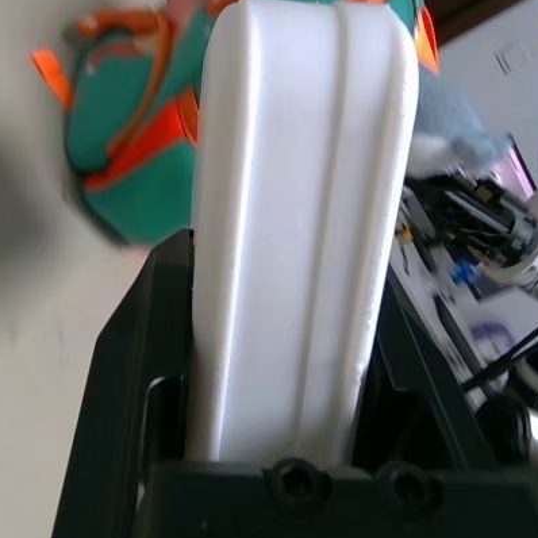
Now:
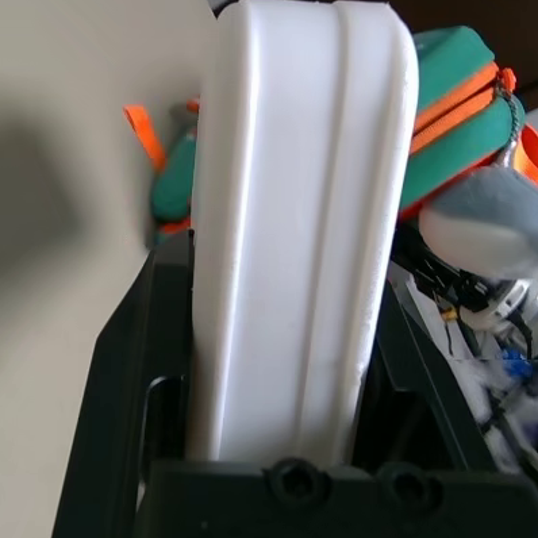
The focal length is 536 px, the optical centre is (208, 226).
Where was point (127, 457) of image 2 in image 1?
on the gripper
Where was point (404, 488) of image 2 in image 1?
on the gripper
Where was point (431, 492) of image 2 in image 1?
on the gripper
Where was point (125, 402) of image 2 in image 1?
on the gripper
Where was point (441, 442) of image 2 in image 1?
on the gripper
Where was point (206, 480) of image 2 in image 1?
on the gripper
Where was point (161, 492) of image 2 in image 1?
on the gripper
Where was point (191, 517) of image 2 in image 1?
on the gripper
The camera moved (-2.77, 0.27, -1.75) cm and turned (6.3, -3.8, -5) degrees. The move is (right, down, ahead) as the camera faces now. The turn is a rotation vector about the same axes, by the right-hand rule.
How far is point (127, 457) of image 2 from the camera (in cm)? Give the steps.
Same point in image 1: it moves with the camera, so can't triangulate
Estimated depth ≈ 6.9 cm
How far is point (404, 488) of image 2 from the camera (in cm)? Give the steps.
Same point in image 1: it moves with the camera, so can't triangulate
Estimated depth ≈ 6.3 cm
